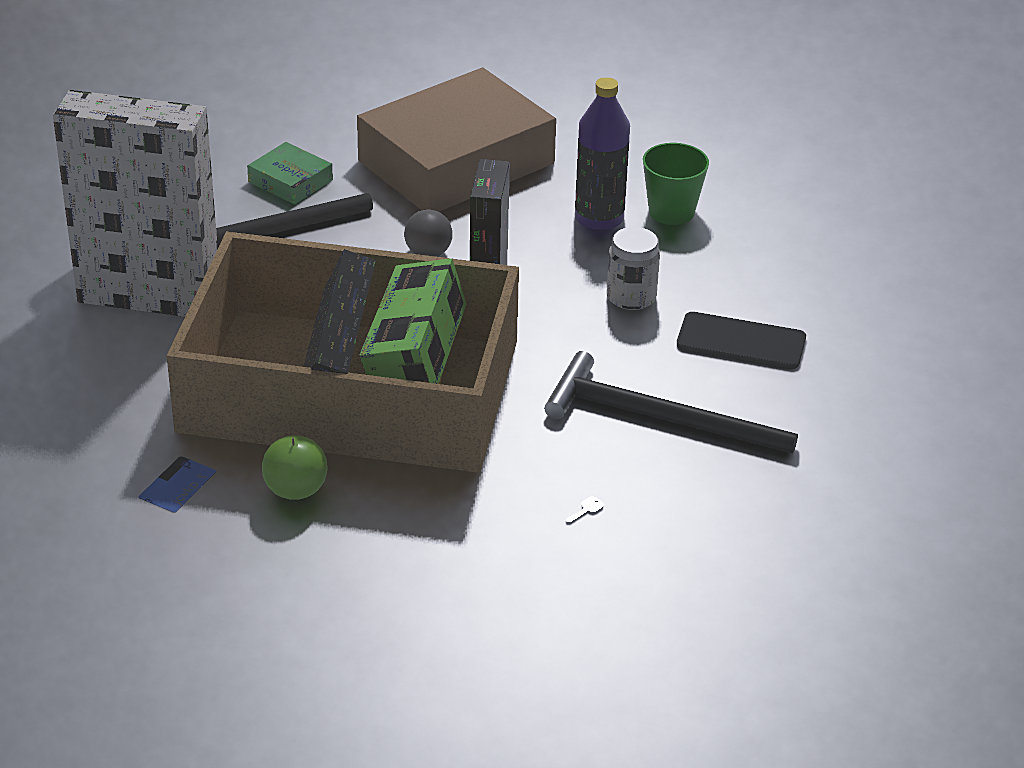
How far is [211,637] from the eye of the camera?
7.815ft

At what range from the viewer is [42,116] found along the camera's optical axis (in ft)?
10.474

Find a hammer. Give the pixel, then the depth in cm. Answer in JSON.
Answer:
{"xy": [658, 408], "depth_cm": 267.0}

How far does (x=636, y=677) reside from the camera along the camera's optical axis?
7.708 feet

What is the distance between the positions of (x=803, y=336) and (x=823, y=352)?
0.034m

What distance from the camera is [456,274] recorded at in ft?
8.911

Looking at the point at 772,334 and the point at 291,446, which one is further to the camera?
the point at 772,334

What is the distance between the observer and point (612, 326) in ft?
9.285

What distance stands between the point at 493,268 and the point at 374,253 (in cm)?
15.3

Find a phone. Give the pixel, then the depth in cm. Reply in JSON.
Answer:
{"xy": [741, 340], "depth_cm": 279.9}

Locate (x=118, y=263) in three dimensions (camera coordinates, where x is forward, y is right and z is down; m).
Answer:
(2.790, -0.506, -0.155)

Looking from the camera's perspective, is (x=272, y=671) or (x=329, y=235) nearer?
(x=272, y=671)

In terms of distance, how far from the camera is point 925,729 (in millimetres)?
2300

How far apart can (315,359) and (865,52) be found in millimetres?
1248

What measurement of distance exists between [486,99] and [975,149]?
28.43 inches

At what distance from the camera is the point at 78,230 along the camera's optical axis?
276.8 cm

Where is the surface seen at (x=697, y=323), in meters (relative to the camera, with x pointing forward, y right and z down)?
(2.825, 0.242, -0.079)

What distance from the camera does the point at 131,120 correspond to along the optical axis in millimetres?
2654

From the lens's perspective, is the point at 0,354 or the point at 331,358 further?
the point at 0,354
